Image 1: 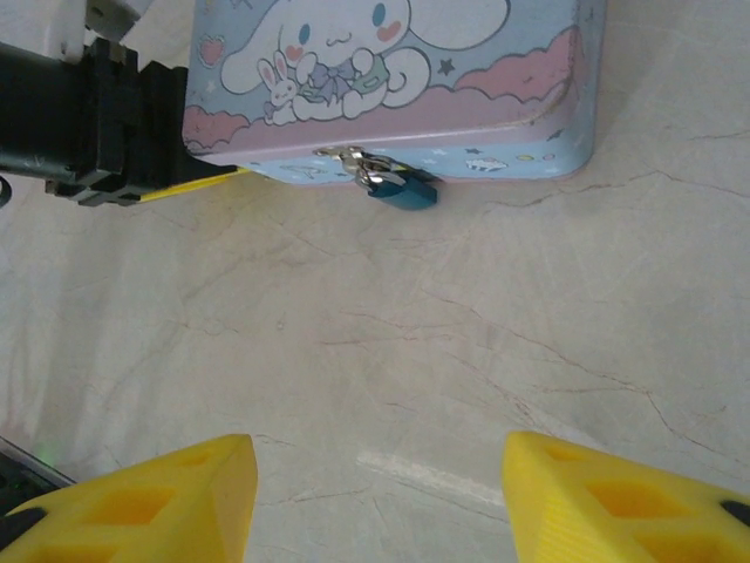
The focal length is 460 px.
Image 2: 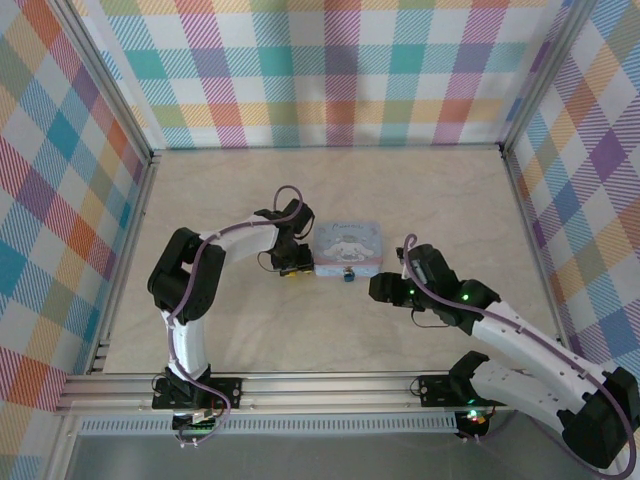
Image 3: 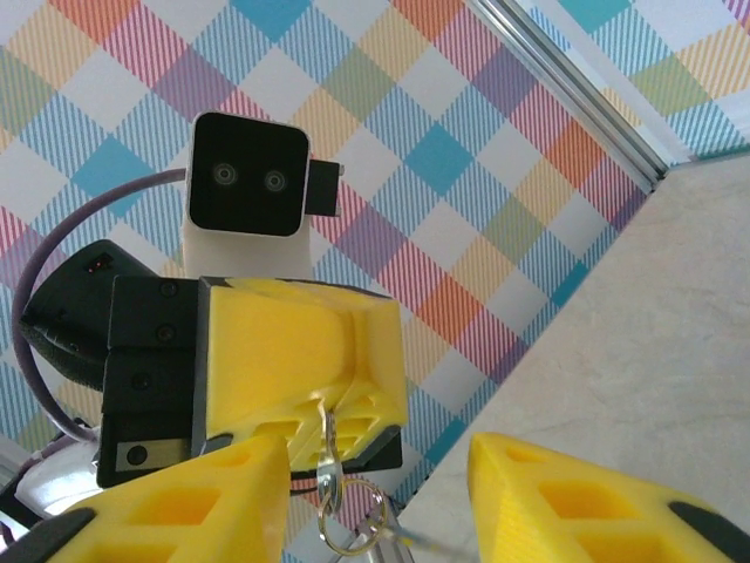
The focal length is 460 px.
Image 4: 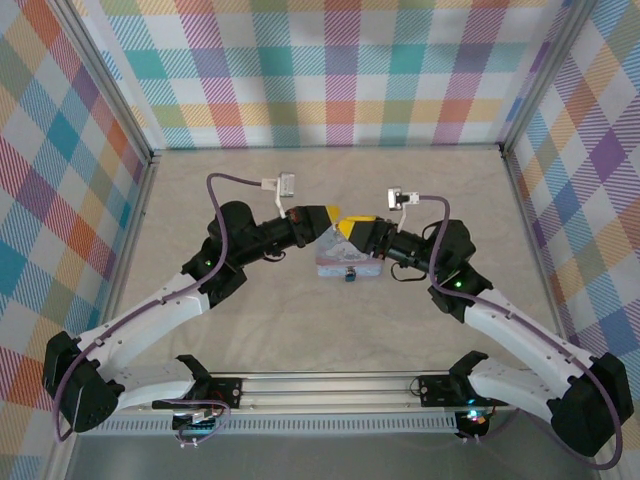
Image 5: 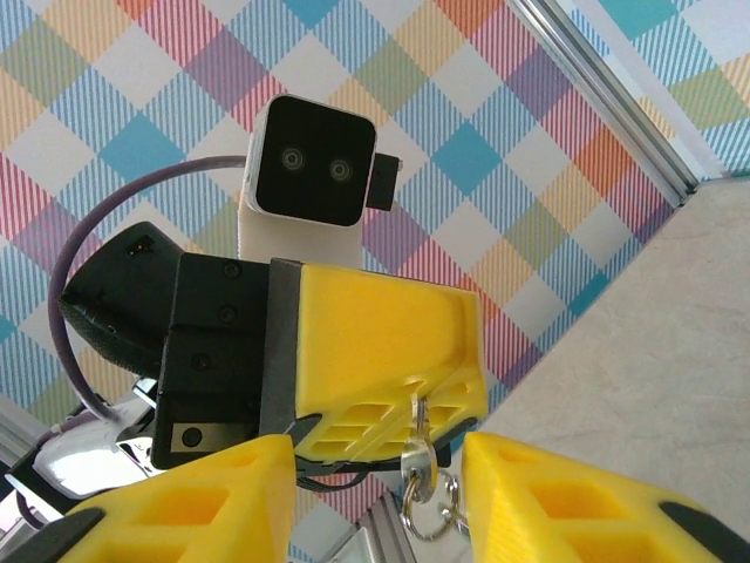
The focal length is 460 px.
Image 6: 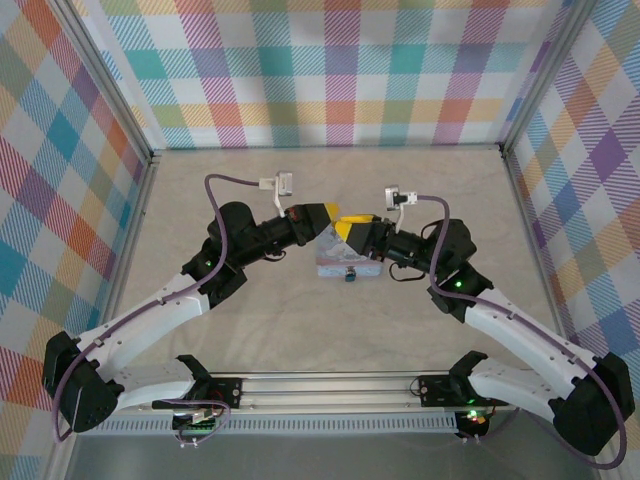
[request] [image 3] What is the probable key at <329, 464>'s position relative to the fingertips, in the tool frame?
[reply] left 1.0 centimetres, down 0.7 centimetres, forward 0.4 centimetres
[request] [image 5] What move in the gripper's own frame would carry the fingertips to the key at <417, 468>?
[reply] right 0.9 centimetres, down 0.6 centimetres, forward 0.3 centimetres
